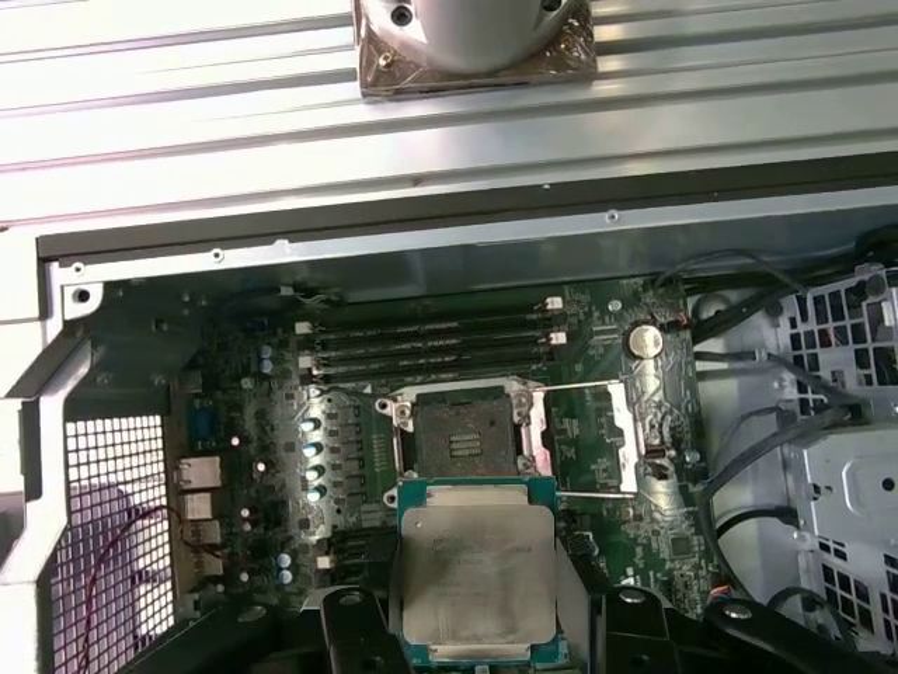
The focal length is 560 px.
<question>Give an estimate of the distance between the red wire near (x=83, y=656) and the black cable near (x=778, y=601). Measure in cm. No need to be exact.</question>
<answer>34 centimetres</answer>
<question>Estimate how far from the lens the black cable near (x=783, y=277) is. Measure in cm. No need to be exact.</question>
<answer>32 centimetres</answer>
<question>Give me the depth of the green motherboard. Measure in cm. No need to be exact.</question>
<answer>34 centimetres</answer>
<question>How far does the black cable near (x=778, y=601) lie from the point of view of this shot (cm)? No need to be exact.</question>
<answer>31 centimetres</answer>
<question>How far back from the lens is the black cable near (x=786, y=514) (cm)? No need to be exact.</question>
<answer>33 centimetres</answer>
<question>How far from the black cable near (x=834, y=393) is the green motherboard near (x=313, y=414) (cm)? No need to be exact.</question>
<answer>29 centimetres</answer>
